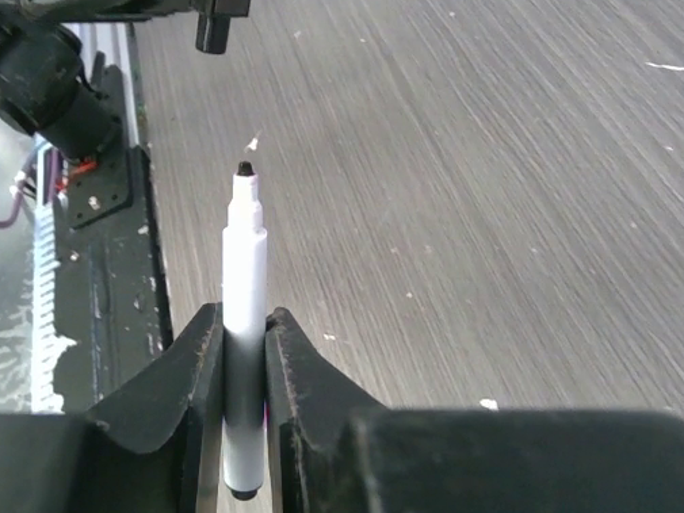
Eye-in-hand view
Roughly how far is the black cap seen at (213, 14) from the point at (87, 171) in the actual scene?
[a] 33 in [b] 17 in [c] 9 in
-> b
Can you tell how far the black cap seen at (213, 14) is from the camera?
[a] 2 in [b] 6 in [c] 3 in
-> b
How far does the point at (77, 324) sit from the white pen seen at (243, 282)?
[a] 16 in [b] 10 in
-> a
